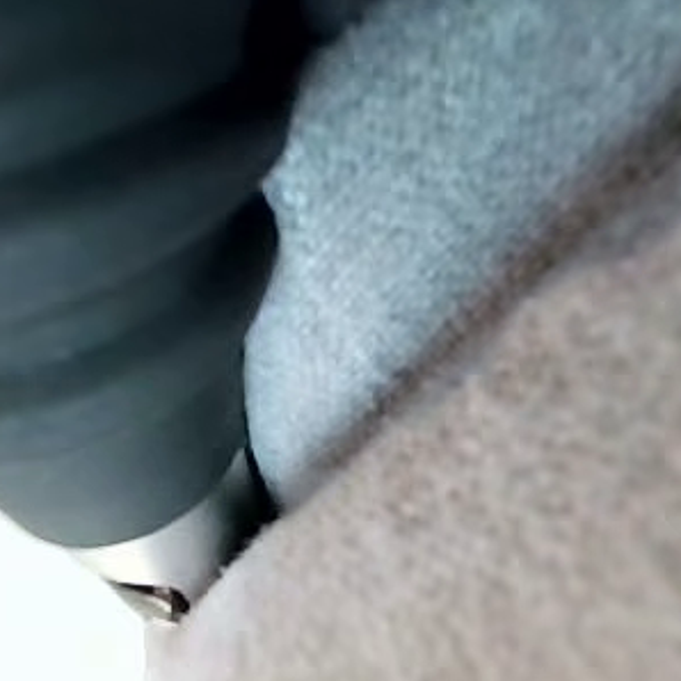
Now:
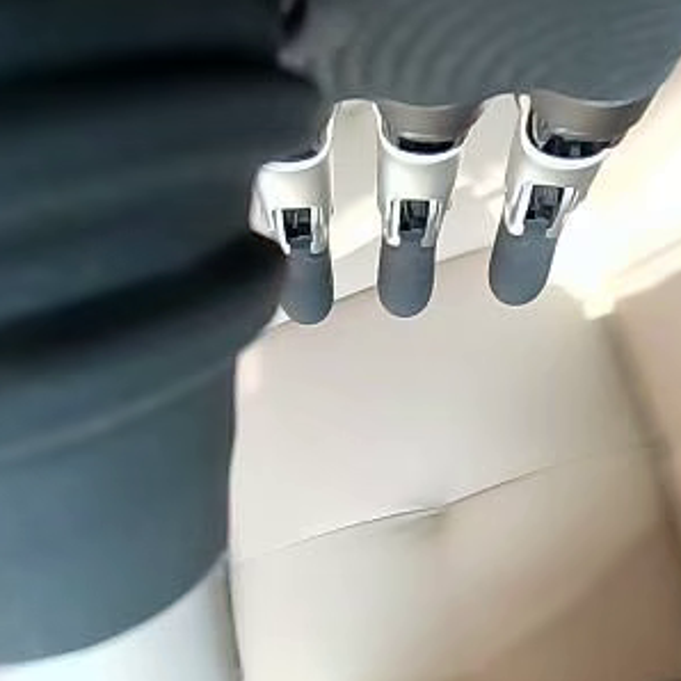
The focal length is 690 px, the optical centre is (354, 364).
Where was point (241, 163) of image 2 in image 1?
on the gripper
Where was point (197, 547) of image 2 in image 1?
on the gripper
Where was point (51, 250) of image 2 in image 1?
on the gripper
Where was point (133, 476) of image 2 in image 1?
on the gripper
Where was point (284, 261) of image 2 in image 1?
on the gripper
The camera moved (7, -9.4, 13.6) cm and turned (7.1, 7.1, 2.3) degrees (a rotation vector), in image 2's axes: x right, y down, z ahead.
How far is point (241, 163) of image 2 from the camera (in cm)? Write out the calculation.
In image 1: it moves with the camera, so can't triangulate
Depth by eye ~ 5.4 cm
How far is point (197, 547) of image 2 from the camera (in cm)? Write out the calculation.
In image 1: it moves with the camera, so can't triangulate
Depth by eye ~ 6.9 cm
